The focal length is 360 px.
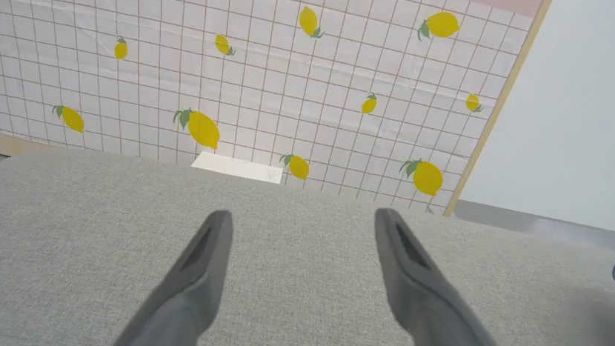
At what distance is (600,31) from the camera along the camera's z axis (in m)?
0.941

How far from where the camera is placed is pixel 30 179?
34.7 centimetres

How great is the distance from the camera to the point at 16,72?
86.4cm

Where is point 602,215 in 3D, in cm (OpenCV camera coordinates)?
(95.5, 13.9, 118.4)

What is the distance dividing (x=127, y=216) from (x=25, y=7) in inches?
31.38

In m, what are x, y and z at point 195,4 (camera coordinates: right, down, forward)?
(-0.243, -0.366, 0.791)

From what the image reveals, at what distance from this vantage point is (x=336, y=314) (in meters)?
0.259

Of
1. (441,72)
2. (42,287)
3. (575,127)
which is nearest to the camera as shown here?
(42,287)

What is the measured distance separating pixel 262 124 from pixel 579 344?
753mm

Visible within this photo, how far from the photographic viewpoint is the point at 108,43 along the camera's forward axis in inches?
32.59

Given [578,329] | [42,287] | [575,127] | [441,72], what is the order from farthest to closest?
1. [575,127]
2. [441,72]
3. [578,329]
4. [42,287]

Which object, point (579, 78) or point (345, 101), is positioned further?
point (579, 78)

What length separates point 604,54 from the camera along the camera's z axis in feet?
3.163

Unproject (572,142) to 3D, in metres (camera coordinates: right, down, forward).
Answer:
(0.767, -0.089, 1.074)

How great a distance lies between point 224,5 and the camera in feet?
2.592

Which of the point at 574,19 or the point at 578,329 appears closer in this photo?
the point at 578,329

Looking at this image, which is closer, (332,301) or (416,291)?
(416,291)

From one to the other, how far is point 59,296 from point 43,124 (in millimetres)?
913

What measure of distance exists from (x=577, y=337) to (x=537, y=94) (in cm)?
89.8

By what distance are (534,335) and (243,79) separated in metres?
0.754

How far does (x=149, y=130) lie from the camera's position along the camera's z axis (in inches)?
36.48

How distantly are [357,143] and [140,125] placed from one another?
1.838ft

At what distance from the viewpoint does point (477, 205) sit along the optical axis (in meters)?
1.180
